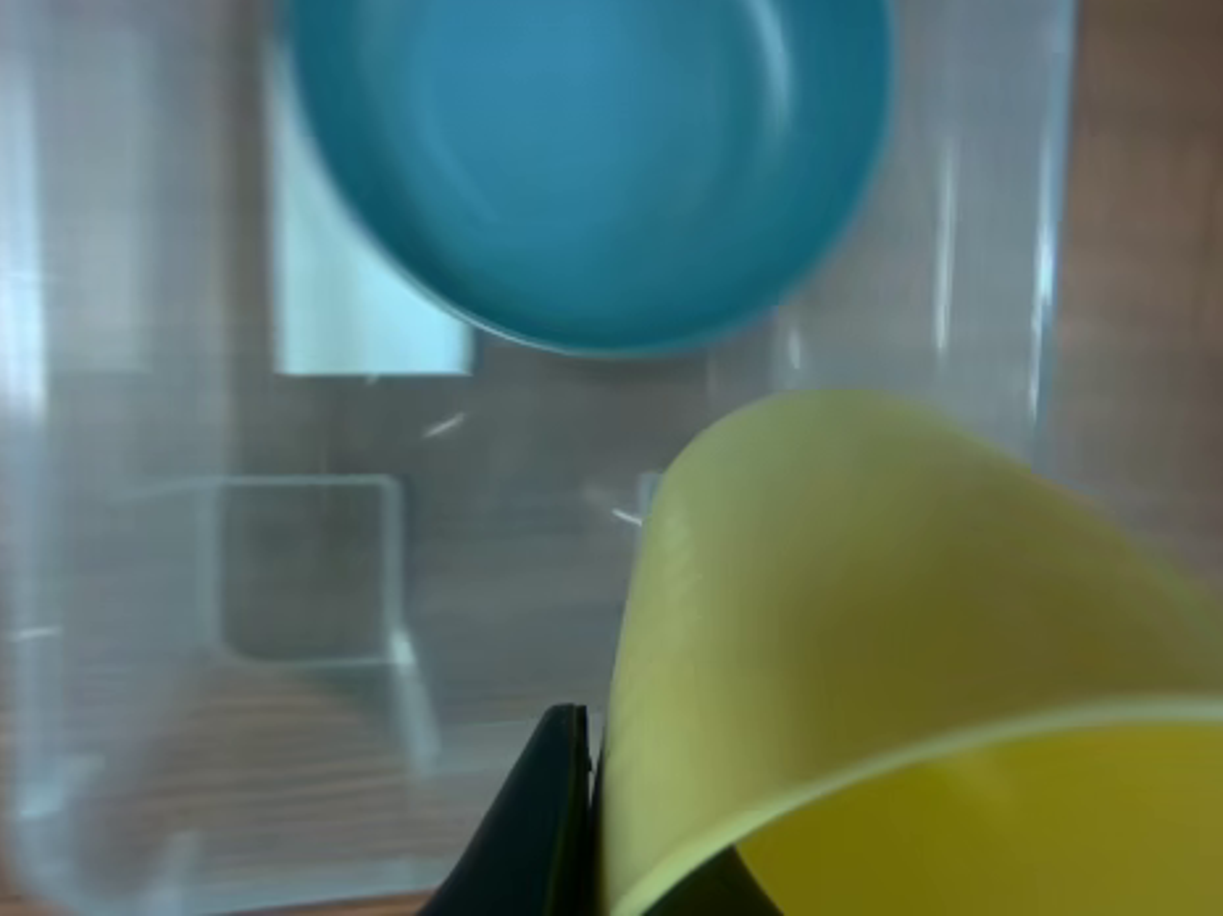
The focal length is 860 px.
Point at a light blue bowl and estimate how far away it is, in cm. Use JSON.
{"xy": [595, 127], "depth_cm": 32.1}
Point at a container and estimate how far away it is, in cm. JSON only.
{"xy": [314, 561], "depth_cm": 33.4}
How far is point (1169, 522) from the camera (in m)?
0.430
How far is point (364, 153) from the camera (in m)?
0.291
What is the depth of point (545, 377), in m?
0.349
